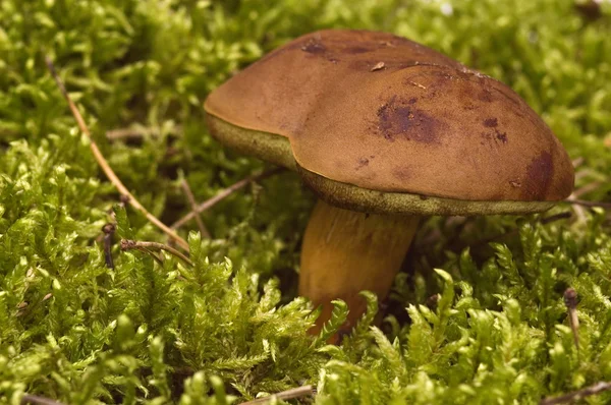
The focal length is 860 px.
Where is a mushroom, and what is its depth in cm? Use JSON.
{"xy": [385, 149], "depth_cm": 15.7}
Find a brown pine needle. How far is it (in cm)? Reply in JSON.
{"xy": [106, 166], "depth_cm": 21.5}
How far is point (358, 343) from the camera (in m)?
0.18
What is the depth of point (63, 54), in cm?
23.6
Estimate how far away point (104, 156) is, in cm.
22.1
